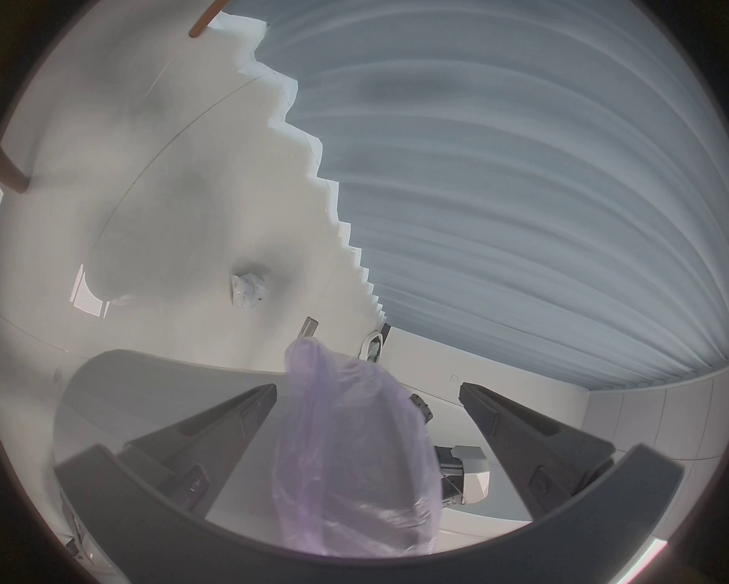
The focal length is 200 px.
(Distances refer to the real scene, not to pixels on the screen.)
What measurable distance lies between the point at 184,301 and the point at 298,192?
472 millimetres

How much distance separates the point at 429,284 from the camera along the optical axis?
3.371 feet

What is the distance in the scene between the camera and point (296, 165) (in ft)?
1.779

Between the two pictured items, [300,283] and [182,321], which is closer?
[182,321]

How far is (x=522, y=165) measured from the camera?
33.3 cm

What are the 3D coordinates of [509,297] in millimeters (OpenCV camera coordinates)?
(672, 20, 778)

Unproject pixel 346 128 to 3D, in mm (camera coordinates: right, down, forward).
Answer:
(-46, -435, 425)

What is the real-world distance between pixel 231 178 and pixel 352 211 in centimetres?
46.5

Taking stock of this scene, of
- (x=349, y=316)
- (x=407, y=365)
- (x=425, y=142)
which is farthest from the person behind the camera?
(x=407, y=365)

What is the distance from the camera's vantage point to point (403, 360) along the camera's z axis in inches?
87.55

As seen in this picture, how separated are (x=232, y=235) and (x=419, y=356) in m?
2.200

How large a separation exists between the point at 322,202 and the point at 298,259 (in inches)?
9.56

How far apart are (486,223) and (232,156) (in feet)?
2.433

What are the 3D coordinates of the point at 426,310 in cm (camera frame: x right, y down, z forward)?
(44.9, 12.4, 137.5)

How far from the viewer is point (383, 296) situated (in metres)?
1.511

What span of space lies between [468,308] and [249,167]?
1194 millimetres

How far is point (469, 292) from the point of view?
2.988ft

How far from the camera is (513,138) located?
0.856 ft

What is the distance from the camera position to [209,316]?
0.441 metres

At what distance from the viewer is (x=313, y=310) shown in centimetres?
91.3

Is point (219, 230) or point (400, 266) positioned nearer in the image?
point (219, 230)

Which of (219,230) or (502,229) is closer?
(219,230)

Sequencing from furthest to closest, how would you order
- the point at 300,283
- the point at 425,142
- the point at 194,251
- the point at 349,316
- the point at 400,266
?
the point at 349,316
the point at 400,266
the point at 300,283
the point at 425,142
the point at 194,251
